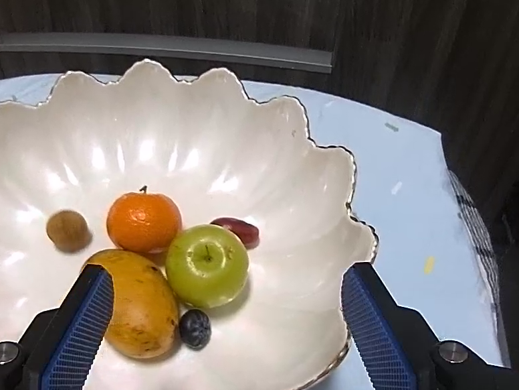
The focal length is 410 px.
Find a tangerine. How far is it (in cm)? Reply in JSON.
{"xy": [144, 220], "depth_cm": 24.0}
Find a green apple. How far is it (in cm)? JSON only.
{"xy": [207, 262], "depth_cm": 21.8}
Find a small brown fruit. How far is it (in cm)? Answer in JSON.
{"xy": [70, 232], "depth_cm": 25.9}
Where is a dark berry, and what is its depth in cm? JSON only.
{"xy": [192, 323], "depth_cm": 21.6}
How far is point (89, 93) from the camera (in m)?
0.313
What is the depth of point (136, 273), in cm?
21.9
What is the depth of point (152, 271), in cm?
22.2
